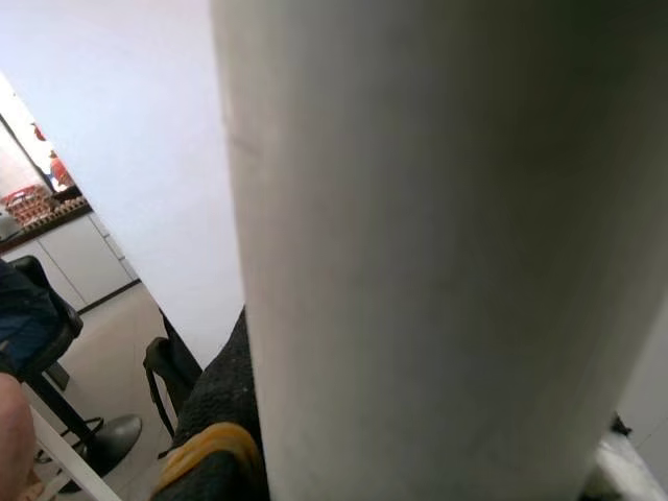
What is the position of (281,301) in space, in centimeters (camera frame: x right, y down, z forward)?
(-0.8, 0.8, 5.9)

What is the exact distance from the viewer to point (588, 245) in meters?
0.050

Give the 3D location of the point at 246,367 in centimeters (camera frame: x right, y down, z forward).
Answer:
(-1.5, 2.0, 6.9)

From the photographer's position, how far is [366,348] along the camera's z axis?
2.15 inches

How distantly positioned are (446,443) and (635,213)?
0.038 metres

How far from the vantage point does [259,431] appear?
62mm

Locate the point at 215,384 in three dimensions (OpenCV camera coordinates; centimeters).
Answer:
(-1.9, 2.2, 6.5)

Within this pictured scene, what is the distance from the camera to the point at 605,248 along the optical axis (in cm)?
5.1

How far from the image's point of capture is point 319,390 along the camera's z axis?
5.8 cm

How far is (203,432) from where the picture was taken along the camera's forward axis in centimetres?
5.7

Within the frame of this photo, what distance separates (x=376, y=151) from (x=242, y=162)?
0.067ft

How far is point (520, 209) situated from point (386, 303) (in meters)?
0.019

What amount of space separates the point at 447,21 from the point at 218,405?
0.058 m

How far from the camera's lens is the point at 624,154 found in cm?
4.8

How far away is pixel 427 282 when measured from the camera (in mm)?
51

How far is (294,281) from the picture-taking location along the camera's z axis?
0.057m
